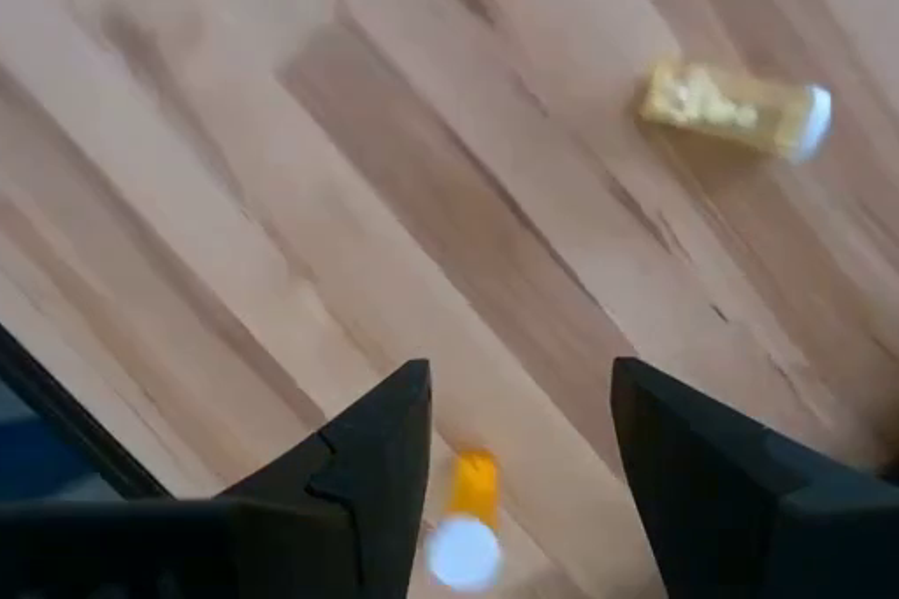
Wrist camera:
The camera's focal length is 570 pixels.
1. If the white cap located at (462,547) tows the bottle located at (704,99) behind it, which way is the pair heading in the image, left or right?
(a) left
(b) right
(a)
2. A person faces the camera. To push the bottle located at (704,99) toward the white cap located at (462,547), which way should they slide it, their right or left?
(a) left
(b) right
(b)
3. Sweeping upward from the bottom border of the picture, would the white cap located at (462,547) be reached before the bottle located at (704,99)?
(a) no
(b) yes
(b)
